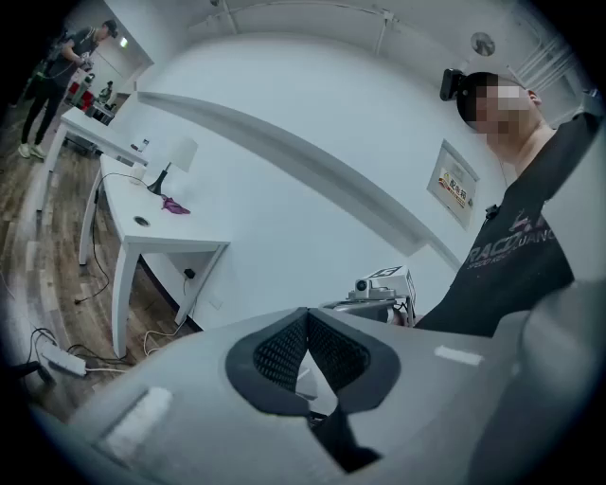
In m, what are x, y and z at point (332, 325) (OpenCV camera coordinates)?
(0.017, 0.054, 0.079)

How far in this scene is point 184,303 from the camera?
28.67 inches

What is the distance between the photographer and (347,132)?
0.66 meters

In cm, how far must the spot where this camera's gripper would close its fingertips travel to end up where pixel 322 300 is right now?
72.8

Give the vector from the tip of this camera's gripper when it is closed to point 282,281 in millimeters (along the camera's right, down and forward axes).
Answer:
(-134, 194, 670)

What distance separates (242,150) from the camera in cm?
84.1

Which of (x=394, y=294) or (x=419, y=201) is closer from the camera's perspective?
(x=394, y=294)

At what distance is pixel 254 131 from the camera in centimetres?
84.8

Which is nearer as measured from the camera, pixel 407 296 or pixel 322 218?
pixel 407 296

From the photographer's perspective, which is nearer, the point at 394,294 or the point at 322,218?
the point at 394,294

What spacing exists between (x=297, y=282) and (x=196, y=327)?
0.82 meters

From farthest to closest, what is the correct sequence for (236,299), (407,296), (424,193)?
(236,299), (424,193), (407,296)

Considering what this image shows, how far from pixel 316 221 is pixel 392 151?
1.909 feet

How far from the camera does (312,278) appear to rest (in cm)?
77.7

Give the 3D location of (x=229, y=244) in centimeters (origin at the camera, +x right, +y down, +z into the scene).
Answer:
(-45.4, 4.2, 80.3)

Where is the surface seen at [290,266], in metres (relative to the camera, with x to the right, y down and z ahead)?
(-0.082, 0.160, 0.785)

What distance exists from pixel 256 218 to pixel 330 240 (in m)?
0.45

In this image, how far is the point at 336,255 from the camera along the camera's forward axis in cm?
78.2

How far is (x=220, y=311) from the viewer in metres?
0.78

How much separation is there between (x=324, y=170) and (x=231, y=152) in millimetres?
650

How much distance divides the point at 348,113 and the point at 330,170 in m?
0.37

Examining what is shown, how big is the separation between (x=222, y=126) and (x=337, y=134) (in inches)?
35.55

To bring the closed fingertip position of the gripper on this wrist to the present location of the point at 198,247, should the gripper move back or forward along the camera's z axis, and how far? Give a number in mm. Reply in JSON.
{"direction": "forward", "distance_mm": 453}

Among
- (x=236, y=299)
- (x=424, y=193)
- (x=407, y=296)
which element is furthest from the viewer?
(x=236, y=299)

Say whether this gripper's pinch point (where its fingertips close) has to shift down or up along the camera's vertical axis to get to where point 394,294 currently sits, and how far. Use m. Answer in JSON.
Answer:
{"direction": "down", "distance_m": 0.027}

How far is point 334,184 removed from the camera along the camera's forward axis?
2.655ft

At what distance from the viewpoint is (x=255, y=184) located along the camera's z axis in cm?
82.2
